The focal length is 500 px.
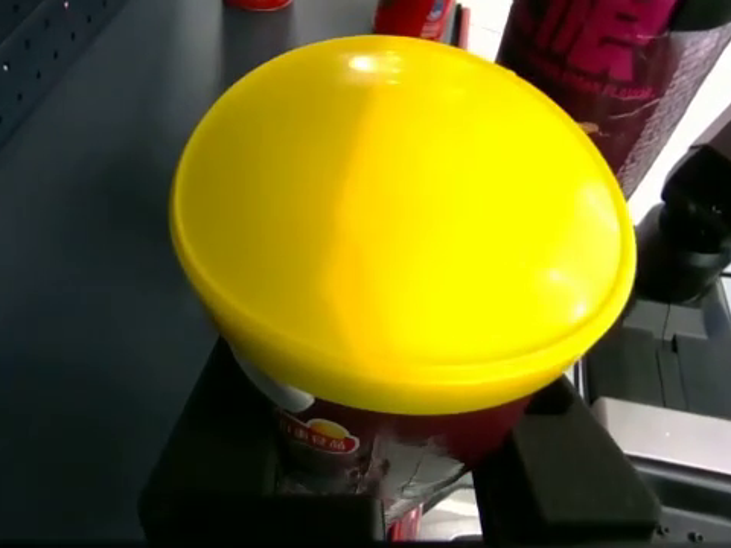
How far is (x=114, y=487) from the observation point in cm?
22.3

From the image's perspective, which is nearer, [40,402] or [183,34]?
[40,402]

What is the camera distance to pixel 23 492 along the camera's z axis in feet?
0.705

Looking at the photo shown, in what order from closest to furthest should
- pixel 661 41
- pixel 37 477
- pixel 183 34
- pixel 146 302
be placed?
1. pixel 661 41
2. pixel 37 477
3. pixel 146 302
4. pixel 183 34

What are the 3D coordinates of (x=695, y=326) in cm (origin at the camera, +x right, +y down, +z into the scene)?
(33.1, 5.3, 52.6)

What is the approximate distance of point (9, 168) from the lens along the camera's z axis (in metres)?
0.317

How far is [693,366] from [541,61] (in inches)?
18.53

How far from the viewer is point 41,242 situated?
288mm

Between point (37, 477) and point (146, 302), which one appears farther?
point (146, 302)

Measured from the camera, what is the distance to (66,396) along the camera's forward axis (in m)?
0.241

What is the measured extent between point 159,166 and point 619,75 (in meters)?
0.289

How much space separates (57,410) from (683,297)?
1.814ft

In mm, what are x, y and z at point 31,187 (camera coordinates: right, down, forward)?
(-218, -56, 310)

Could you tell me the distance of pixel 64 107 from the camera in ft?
1.173

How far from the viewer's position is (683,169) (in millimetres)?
448

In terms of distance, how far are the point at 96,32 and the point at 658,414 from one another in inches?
23.55

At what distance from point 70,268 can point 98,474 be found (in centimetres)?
12.2

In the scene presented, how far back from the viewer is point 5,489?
0.702 feet

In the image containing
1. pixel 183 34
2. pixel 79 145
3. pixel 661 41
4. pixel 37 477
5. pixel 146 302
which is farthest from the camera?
pixel 183 34

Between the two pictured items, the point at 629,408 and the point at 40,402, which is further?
the point at 629,408

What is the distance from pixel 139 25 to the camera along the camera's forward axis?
429mm

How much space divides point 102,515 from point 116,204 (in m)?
0.187

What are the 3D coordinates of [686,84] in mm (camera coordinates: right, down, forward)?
(89, -53, 147)
